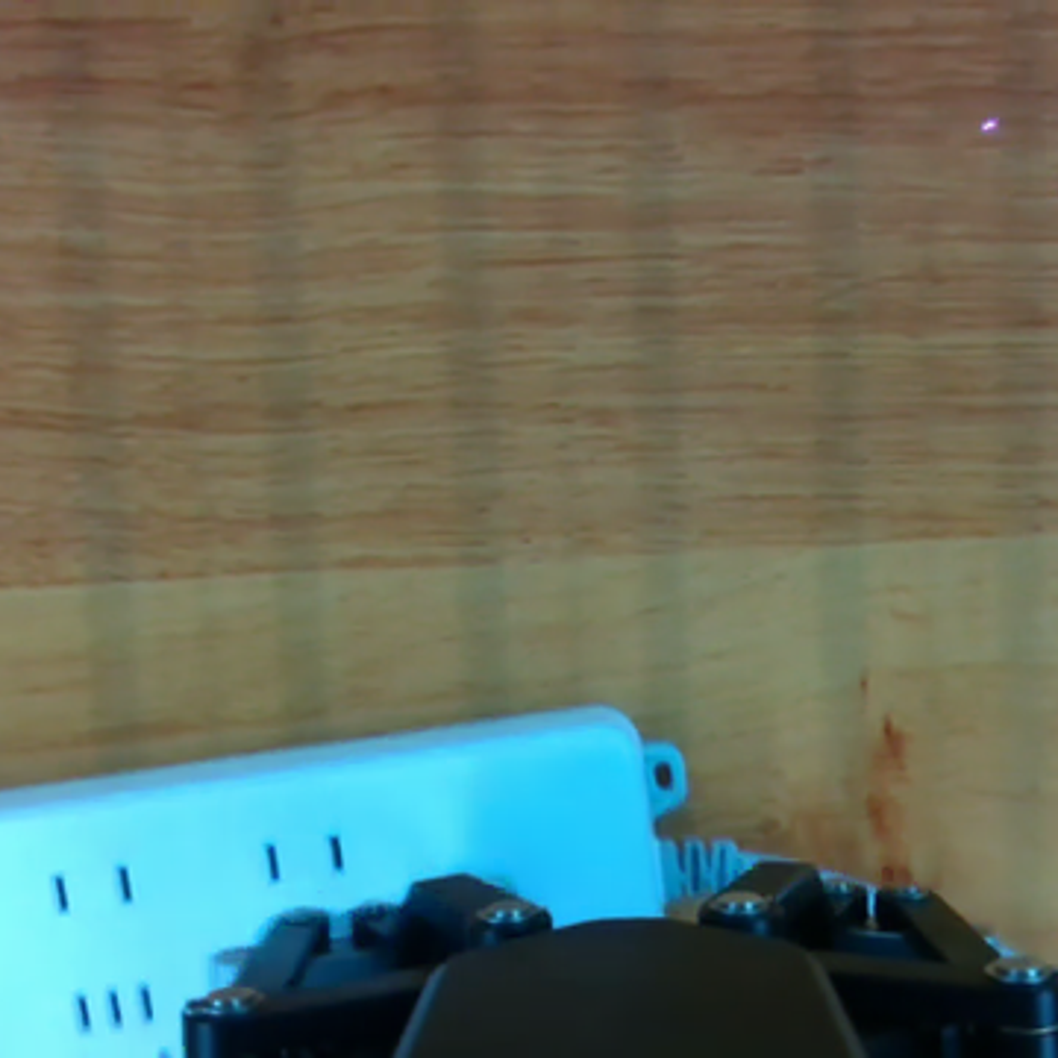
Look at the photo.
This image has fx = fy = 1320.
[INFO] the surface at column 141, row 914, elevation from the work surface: 2.8 cm
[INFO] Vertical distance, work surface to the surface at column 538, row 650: 0.0 cm
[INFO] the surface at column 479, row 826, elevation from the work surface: 2.6 cm
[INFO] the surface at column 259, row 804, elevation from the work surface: 2.7 cm
